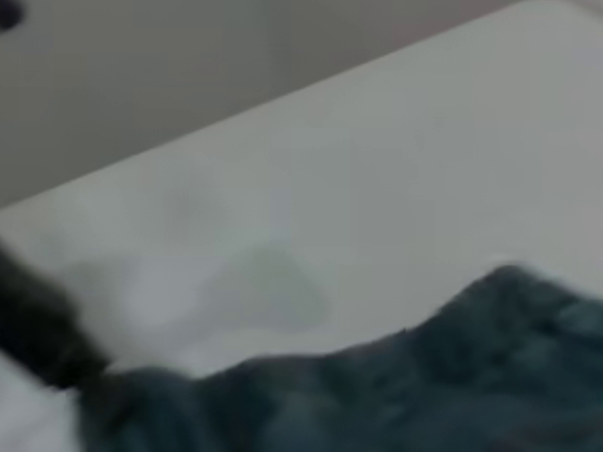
Find the real distance, not the image one, between pixel (113, 238) and pixel (576, 145). I need it in mm. Reply in plain English.
262 millimetres
Find the real distance, not the image one, between pixel (438, 357) and pixel (90, 94). I need it in mm. Reply in plain English.
690 millimetres
Find the real distance, not the image one, between pixel (389, 431) and pixel (442, 109). I need it in mm. Reply in plain English.
289 millimetres
Pixel (576, 145) vs pixel (438, 357): is the first one farther from the camera? Write 1 for yes and 0 for no.
1
Please tell me the depth of pixel (357, 300) as seen from the camera. I need it in mm. Reply in plain English.
About 608 millimetres.
